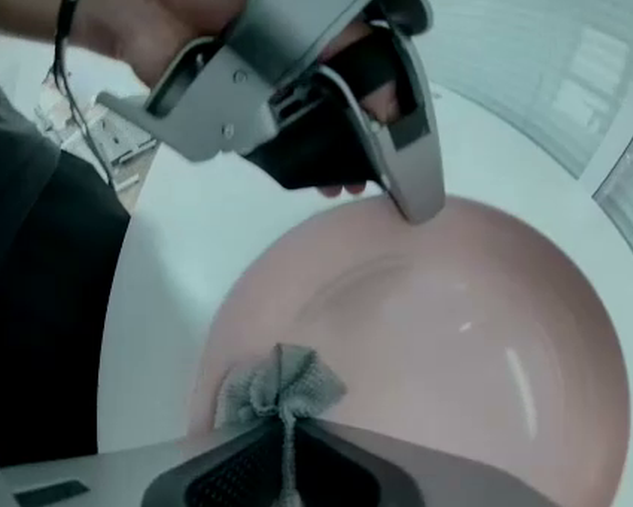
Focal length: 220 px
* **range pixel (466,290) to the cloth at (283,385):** 13 cm
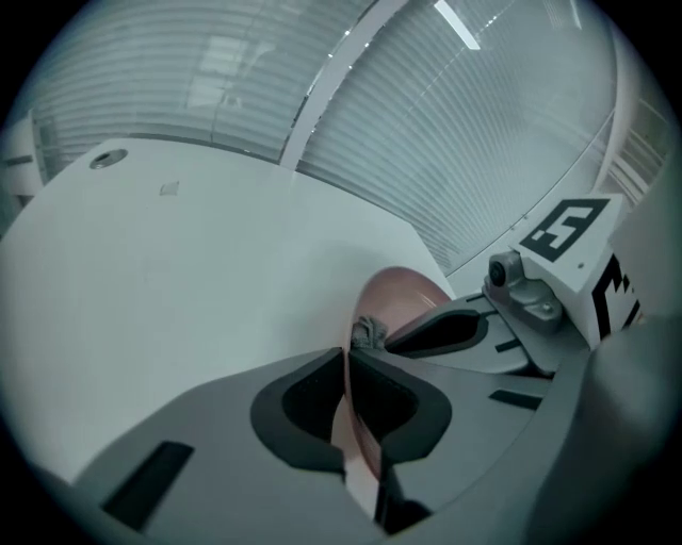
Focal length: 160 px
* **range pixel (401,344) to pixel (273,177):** 29 cm
